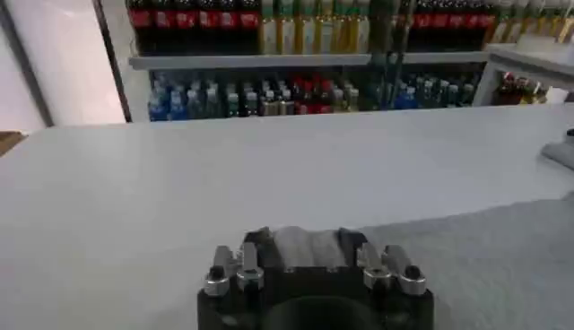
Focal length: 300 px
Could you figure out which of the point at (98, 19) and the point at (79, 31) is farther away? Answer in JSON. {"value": "point at (79, 31)"}
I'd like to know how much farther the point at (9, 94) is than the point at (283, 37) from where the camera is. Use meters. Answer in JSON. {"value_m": 0.5}
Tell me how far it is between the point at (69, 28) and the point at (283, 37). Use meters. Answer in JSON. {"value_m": 1.2}
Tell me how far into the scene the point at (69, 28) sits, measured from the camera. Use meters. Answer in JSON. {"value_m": 1.5}
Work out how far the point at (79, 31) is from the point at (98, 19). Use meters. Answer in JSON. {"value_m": 0.9}
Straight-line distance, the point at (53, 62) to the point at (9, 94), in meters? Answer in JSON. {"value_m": 0.3}
